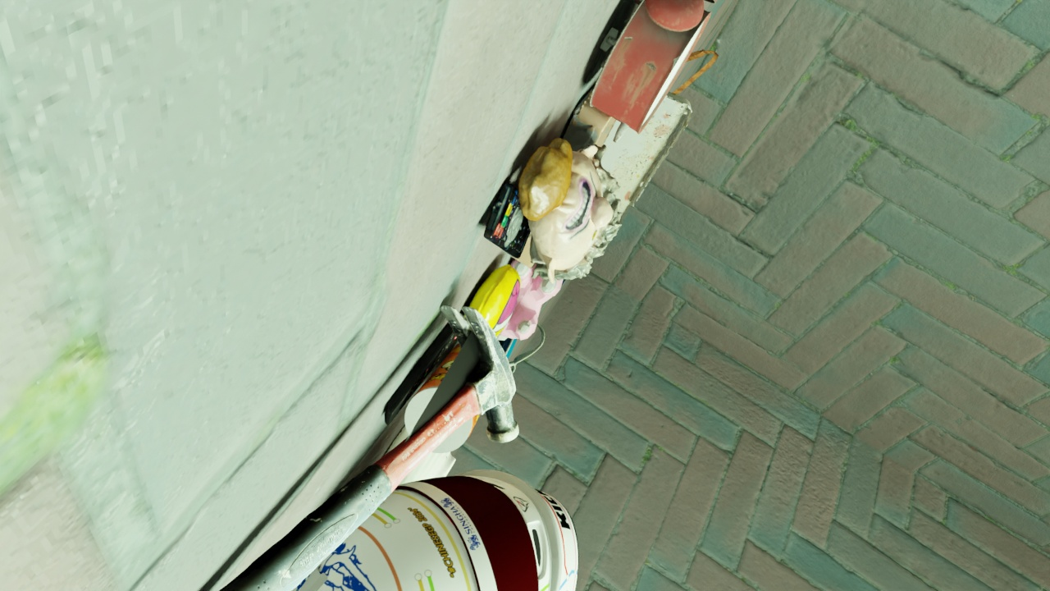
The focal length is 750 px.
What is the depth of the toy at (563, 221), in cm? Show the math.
Edge pixels: (563, 139), (563, 280)
Actual size parallel to the image plane ≈ 11.7 cm
Size in the image = 280 − 139 = 141 px
Depth = focal length × actual size / size in the image = 750 × 11.7 / 141 = 62.2 cm
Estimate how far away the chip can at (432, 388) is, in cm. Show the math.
Edge pixels: (462, 349), (403, 418)
Actual size parallel to the image plane ≈ 9.5 cm
Size in the image = √((462 − 403)² + (418 − 349)²) = 91 px
Depth = focal length × actual size / size in the image = 750 × 9.5 / 91 = 78.3 cm
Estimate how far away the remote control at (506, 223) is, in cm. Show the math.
Edge pixels: (516, 184), (495, 245)
Actual size parallel to the image plane ≈ 5.5 cm
Size in the image = √((516 − 495)² + (245 − 184)²) = 65 px
Depth = focal length × actual size / size in the image = 750 × 5.5 / 65 = 63.5 cm
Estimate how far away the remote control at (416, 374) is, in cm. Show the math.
Edge pixels: (454, 330), (384, 420)
Actual size parallel to the image plane ≈ 10.7 cm
Size in the image = √((454 − 384)² + (420 − 330)²) = 114 px
Depth = focal length × actual size / size in the image = 750 × 10.7 / 114 = 70.4 cm
